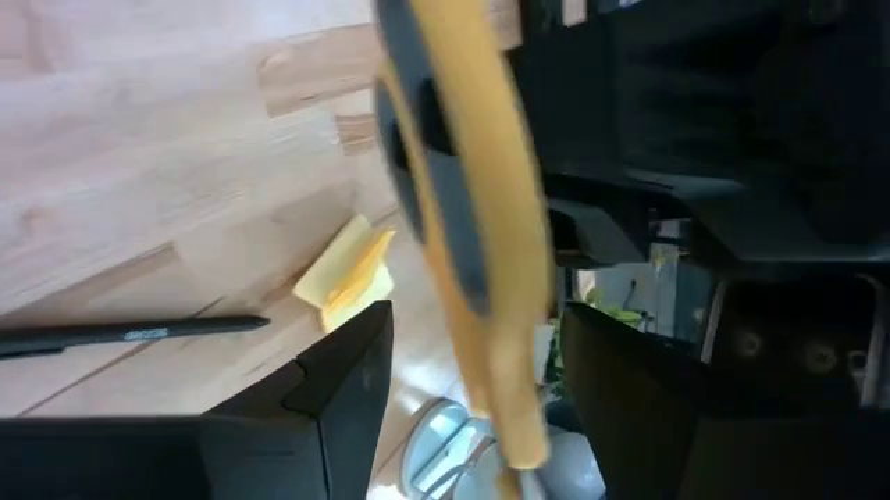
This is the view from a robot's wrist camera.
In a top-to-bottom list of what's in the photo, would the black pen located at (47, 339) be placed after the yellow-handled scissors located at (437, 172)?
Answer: yes
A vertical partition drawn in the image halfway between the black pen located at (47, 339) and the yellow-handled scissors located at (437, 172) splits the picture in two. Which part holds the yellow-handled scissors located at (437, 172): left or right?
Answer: right
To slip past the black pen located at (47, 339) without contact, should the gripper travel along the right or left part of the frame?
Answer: right
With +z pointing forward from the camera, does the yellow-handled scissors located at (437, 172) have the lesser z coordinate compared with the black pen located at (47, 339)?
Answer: yes
